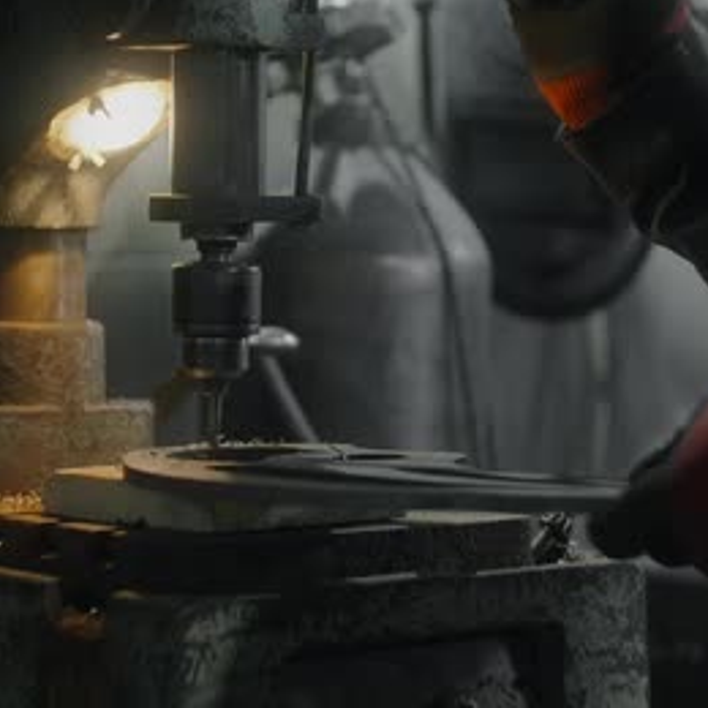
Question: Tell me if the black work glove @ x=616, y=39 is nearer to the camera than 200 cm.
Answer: no

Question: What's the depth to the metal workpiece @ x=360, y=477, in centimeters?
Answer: That's 236 cm.

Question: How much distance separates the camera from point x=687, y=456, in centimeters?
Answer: It's roughly 224 cm from the lens.

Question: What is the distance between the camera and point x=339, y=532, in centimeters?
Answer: About 245 cm.

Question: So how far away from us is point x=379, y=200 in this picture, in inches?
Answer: I'd estimate 148 in.

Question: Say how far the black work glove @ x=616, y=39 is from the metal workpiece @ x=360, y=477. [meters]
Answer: About 0.47 m.

